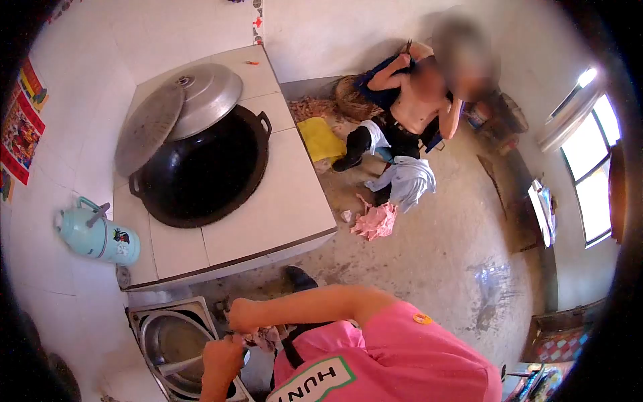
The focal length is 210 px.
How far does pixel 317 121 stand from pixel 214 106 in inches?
36.73

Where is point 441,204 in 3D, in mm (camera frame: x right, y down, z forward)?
(1074, 101, 1444)

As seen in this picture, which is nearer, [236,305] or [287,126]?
[236,305]

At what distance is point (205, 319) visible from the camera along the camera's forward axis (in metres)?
0.511

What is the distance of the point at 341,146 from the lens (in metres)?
1.539

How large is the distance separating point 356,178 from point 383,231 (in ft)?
1.397

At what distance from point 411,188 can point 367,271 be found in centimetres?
58.0

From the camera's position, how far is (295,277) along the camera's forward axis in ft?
3.778

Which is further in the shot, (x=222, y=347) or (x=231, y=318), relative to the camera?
(x=231, y=318)

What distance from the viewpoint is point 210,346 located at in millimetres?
290

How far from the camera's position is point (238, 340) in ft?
1.069

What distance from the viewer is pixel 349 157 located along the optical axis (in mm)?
1277

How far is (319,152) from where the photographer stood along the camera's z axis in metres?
1.413

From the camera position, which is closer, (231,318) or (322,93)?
(231,318)

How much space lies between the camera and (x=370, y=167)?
4.776 feet

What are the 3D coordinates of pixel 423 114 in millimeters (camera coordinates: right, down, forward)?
(683, -468, 1051)

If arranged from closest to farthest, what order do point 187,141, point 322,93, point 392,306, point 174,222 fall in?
point 392,306, point 174,222, point 187,141, point 322,93

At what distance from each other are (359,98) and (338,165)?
25.43 inches

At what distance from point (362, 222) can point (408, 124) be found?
2.318ft

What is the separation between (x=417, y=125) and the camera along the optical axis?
1103 millimetres

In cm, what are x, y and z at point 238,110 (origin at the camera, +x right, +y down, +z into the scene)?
(-31.1, -35.0, 79.8)

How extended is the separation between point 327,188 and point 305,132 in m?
0.458

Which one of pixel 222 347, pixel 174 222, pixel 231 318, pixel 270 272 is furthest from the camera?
pixel 270 272
